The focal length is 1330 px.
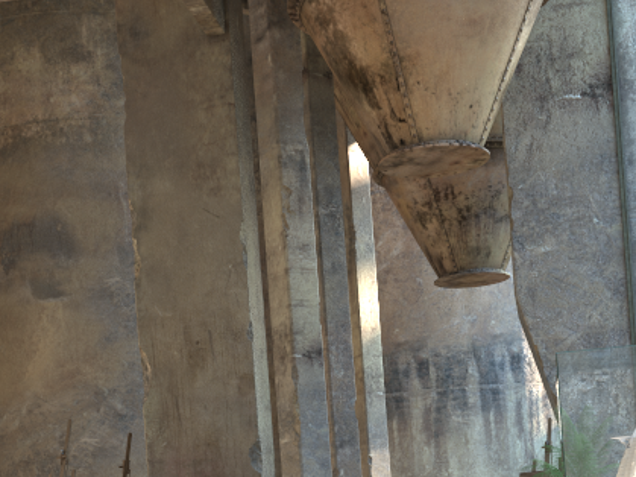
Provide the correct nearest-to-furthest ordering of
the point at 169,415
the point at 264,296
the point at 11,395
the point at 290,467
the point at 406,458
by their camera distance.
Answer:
1. the point at 290,467
2. the point at 169,415
3. the point at 406,458
4. the point at 11,395
5. the point at 264,296

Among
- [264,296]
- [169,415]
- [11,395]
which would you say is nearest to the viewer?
[169,415]

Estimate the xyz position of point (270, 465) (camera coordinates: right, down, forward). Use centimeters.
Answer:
(-45, 213, 1259)

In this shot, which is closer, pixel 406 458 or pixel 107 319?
pixel 406 458

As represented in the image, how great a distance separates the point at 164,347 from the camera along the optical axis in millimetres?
12574

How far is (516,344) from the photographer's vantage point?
18.7 meters

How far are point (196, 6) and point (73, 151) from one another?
8.24 metres

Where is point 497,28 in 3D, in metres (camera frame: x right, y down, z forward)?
(1.25, -1.43, 9.90)

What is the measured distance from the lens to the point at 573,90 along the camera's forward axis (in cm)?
1188

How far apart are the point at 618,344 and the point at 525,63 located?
2535 mm

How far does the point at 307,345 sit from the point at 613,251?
2.71 meters

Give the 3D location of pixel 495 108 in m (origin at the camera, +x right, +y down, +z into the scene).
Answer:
(1.29, -0.91, 10.17)

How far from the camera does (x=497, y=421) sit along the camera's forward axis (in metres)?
18.4

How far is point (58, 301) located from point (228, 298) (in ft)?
25.6

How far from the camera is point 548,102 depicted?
11.9 meters

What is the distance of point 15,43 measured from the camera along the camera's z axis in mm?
20675

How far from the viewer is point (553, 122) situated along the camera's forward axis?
11.8m

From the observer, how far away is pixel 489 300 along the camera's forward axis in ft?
61.7

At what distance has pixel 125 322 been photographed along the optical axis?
1979 centimetres

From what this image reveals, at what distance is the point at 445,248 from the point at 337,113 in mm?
3024

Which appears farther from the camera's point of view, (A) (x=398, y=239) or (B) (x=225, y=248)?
(A) (x=398, y=239)

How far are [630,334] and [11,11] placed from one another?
41.0 feet
